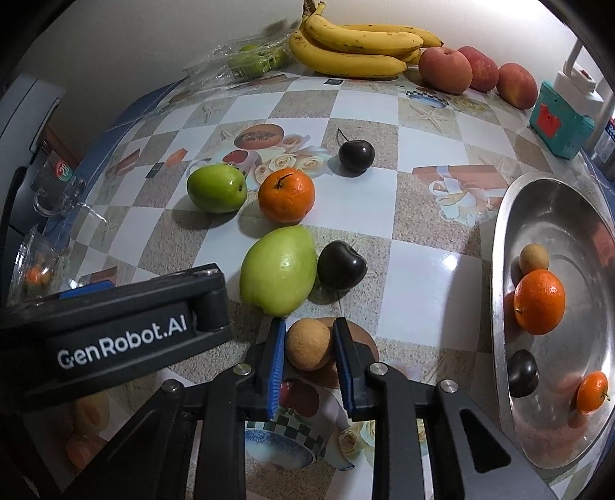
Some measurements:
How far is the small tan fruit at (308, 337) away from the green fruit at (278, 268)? About 1.4 in
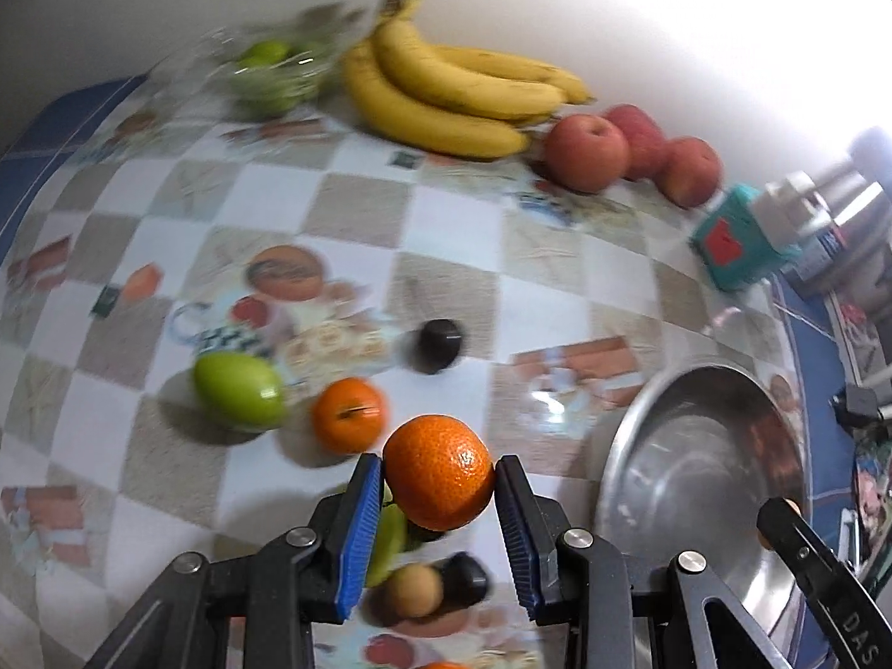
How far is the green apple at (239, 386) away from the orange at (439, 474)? About 4.2 in
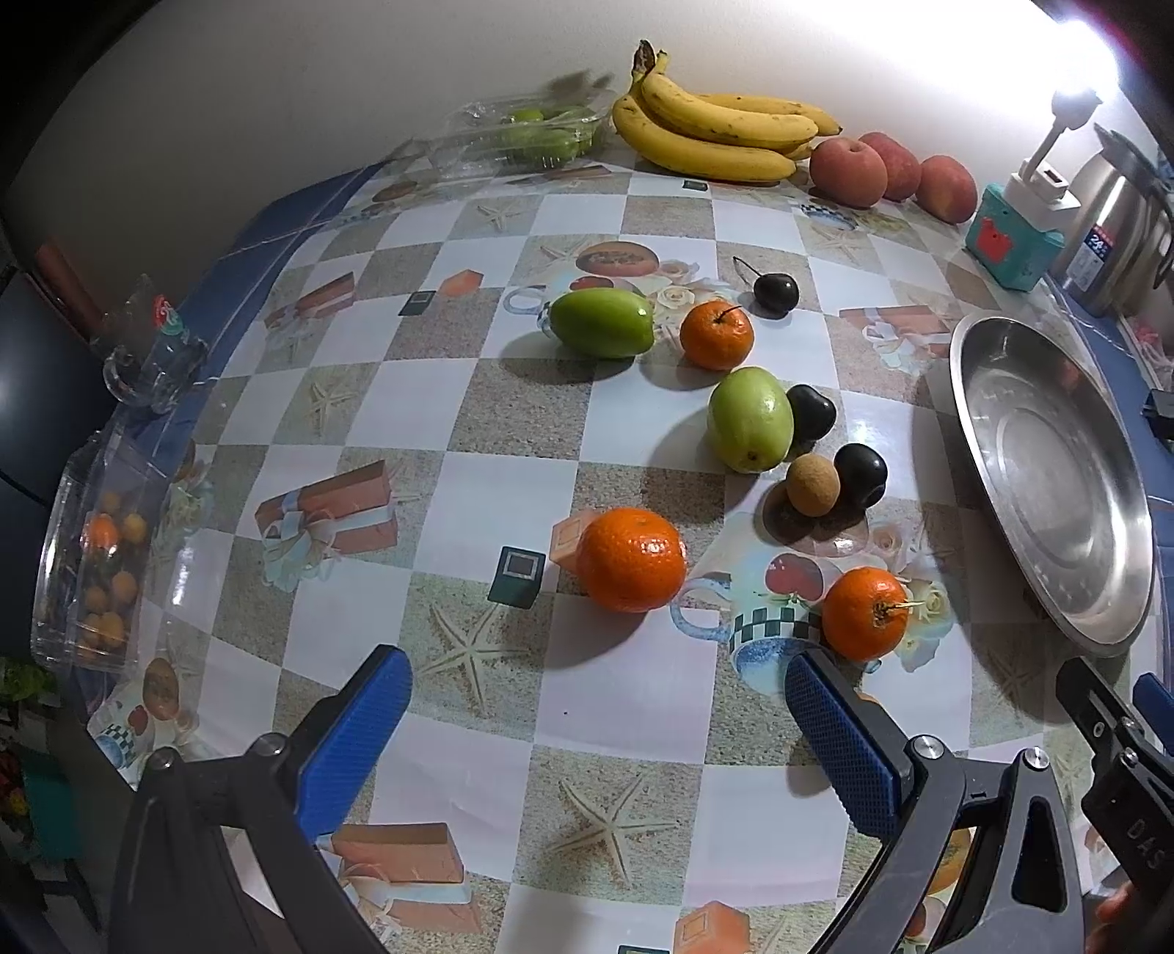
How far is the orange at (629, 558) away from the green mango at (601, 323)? About 4.7 in
